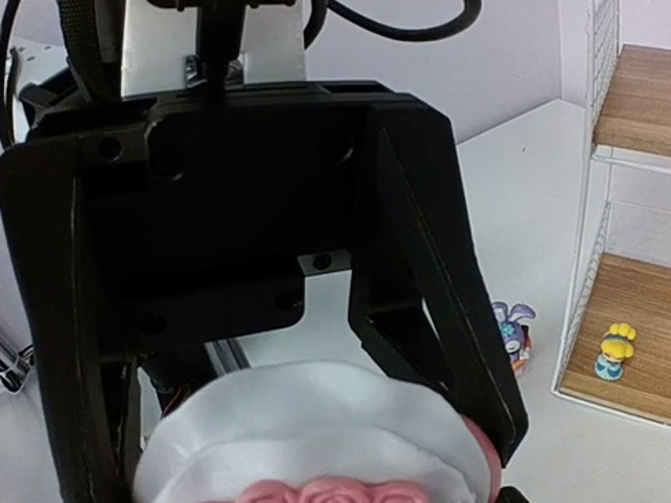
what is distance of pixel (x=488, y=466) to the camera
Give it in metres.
The camera is 0.061 m from pixel (x=488, y=466).
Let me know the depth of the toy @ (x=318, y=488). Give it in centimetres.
The camera is 4.9 cm from the toy @ (x=318, y=488).
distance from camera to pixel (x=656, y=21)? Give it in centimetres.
It's about 56.7 cm away.
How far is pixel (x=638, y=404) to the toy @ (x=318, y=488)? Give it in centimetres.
Just about 39.6 cm.
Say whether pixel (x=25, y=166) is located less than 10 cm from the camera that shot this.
Yep
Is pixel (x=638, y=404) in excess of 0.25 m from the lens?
Yep
